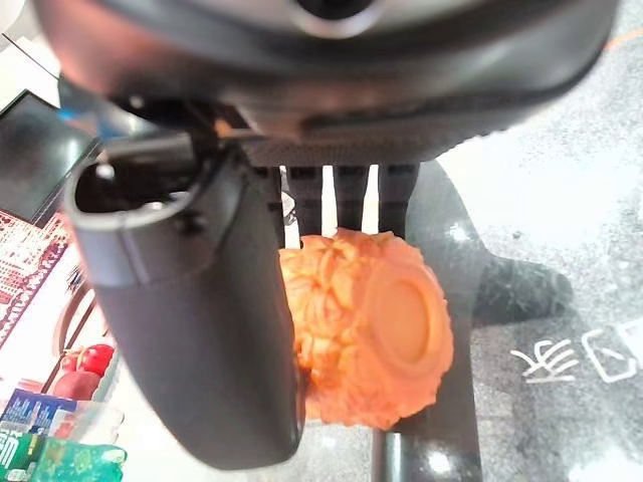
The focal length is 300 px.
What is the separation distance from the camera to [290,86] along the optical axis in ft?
0.16

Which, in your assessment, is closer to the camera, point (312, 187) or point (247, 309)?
point (247, 309)

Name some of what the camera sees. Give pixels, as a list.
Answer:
- pineapple (367,337)

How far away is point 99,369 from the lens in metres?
0.51

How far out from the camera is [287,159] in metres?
0.08

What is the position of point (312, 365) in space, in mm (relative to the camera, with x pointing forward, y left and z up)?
(94, 2, -35)

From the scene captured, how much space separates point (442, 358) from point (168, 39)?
5.20 inches

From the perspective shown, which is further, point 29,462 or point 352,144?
point 29,462

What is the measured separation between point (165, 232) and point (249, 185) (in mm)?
19

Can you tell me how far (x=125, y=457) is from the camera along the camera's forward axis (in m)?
0.37

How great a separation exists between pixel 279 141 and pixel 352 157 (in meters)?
0.02

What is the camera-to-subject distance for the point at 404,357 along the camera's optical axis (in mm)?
114

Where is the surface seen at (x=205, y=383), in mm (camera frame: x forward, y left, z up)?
(64, 24, -27)

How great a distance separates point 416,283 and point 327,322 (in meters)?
0.04

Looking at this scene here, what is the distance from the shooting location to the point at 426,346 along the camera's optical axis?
12.2 cm

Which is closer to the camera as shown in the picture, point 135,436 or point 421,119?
point 421,119

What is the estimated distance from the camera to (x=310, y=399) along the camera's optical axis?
0.09 m

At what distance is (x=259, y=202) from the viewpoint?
0.206 feet
